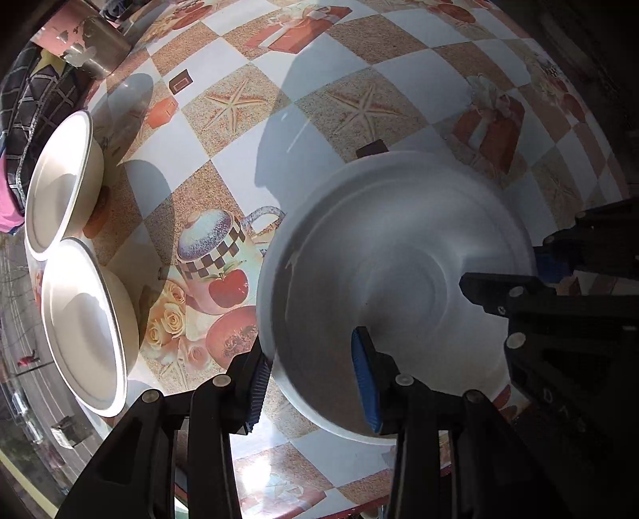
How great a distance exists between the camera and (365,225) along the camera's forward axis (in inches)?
4.60

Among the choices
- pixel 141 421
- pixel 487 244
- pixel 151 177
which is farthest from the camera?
pixel 151 177

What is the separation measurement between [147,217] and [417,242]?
6.52 inches

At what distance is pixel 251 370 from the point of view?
8.7 cm

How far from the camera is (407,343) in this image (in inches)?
5.16

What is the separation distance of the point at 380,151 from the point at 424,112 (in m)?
0.044

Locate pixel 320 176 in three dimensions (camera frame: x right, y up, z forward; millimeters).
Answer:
(3, 50, 122)

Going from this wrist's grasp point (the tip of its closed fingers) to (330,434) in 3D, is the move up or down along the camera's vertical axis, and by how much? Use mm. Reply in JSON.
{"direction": "down", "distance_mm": 65}

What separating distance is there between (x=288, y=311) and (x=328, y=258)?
3.3 centimetres

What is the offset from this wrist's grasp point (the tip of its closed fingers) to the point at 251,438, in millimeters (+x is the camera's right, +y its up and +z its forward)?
(-42, -75, 2)

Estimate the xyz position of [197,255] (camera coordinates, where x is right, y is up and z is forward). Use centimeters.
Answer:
(-6.7, 0.9, 12.9)

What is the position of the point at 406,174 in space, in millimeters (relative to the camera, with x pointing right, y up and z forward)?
(40, 42, 96)

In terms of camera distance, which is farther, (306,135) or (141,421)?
(306,135)

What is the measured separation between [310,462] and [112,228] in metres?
0.217

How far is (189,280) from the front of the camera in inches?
5.11

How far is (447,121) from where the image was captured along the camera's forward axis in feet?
0.377

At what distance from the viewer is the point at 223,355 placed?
0.131 metres

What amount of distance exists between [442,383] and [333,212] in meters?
0.113

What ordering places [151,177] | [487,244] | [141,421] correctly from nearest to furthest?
1. [141,421]
2. [487,244]
3. [151,177]

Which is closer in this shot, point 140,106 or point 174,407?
point 174,407

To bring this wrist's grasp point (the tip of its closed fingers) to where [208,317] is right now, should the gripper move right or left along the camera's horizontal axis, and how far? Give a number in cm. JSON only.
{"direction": "left", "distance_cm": 6.0}

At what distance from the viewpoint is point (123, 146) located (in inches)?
5.18

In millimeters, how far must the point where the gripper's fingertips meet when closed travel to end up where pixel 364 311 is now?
30

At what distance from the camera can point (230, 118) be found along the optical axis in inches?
4.91

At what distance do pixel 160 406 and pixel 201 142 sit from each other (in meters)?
0.143

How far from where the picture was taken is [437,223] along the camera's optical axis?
11.3 cm

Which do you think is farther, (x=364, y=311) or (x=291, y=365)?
(x=364, y=311)
